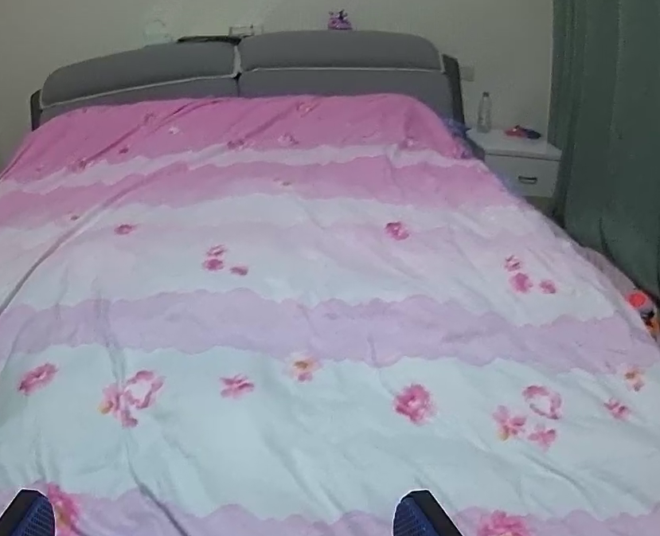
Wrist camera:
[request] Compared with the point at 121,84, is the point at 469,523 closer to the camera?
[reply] yes
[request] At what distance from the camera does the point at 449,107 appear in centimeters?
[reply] The depth of the point at 449,107 is 204.2 cm.
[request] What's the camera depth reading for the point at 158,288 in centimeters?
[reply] Along the camera's viewing axis, the point at 158,288 is 82.1 cm out.
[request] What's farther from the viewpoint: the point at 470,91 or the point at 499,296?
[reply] Looking at the point at 470,91 and the point at 499,296, the one further back is the point at 470,91.
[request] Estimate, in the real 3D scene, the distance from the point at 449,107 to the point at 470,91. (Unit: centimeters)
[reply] The real-world distance between the point at 449,107 and the point at 470,91 is approximately 39.3 cm.
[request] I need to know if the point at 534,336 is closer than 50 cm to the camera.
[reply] no
